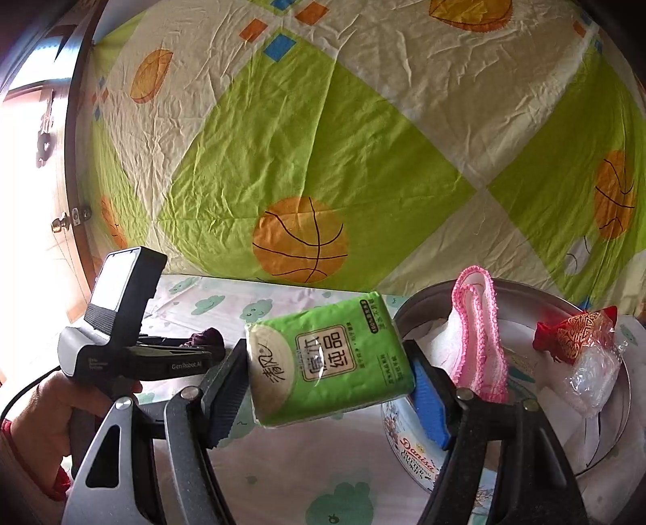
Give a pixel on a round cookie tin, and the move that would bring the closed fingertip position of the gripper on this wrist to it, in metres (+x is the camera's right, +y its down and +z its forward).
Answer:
[420, 456], offset (0.060, 0.078, -0.009)

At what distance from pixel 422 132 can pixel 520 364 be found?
260mm

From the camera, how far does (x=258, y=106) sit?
0.268 m

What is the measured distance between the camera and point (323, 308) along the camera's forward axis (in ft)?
0.372

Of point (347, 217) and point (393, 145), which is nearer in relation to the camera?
point (393, 145)

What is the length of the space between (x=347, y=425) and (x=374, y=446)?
31 millimetres

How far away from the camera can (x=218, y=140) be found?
0.994 ft

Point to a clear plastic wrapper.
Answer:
(594, 372)

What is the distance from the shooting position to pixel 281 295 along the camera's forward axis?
40.4 centimetres

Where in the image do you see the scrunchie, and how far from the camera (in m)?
(206, 337), 0.255 m

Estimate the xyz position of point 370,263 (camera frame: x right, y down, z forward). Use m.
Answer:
(0.065, -0.021, 0.360)

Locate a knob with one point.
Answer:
[61,222]

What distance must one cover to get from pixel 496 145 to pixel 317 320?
303mm

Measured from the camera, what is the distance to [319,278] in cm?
39.3

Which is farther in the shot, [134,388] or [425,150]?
[425,150]

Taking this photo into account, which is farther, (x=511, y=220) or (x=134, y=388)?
(x=511, y=220)

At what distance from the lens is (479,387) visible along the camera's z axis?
0.415 ft

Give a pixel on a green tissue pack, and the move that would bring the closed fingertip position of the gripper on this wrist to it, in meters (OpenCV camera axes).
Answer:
[329,360], offset (0.000, -0.003, -0.031)

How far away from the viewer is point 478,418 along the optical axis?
2.32 inches

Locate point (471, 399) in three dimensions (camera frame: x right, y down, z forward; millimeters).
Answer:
(51, 42, 68)

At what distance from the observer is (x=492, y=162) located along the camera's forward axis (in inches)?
9.18

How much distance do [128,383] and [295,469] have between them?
0.139 meters
